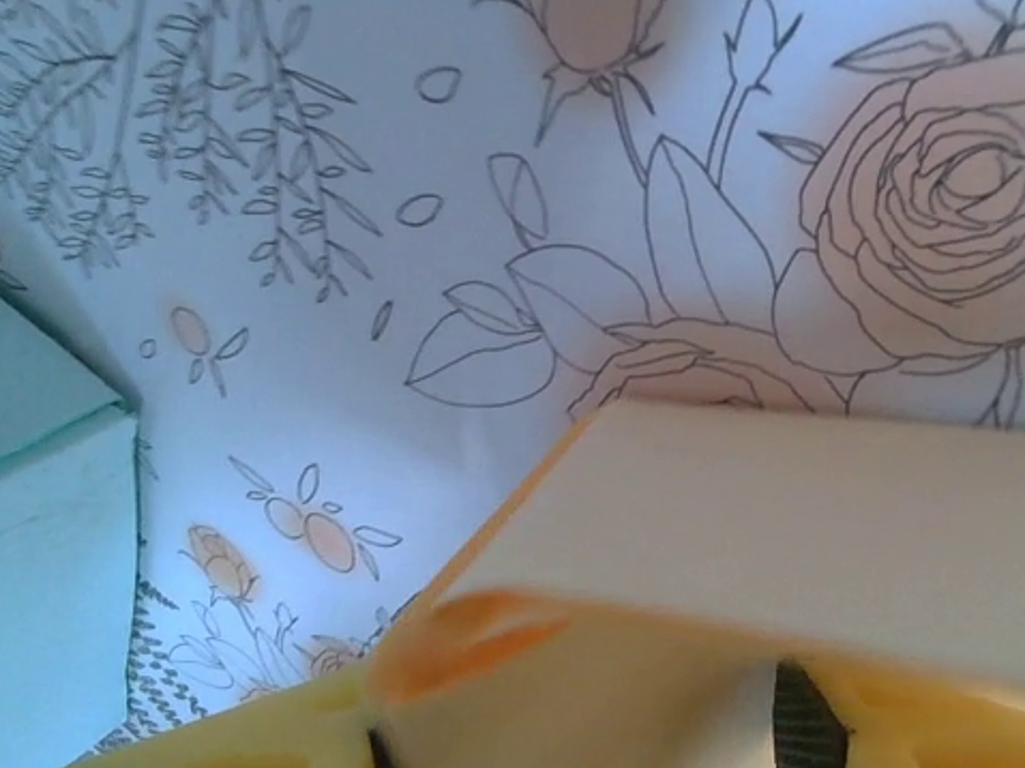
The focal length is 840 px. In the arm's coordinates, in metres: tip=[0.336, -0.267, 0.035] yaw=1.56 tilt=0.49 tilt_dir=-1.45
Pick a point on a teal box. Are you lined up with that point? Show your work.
Teal box: pixel (7, 515)
Going straight down, the gripper lands at: (608, 693)
Error right in the image ~ -0.110 m
Error up in the image ~ -0.009 m, after correcting for the viewing angle (in raw pixels, the point is above the landing spot)
Image right, in the arm's axes = (cos(yaw), sin(yaw)) = (cos(1.56), sin(1.56)) = (0.011, 1.000)
Image up, in the arm's axes = (-sin(yaw), cos(yaw)) = (-1.000, 0.011)
Move = error right * image right + error up * image up = -0.110 * (0.011, 1.000) + (-0.009) * (-1.000, 0.011) = (0.008, -0.110) m
New position = tip + move = (0.336, -0.267) + (0.008, -0.110) = (0.344, -0.377) m
Length of the move = sqrt(0.008**2 + (-0.110)**2) = 0.110 m
Lined up (within 0.02 m)? 0.110 >= 0.02, so no
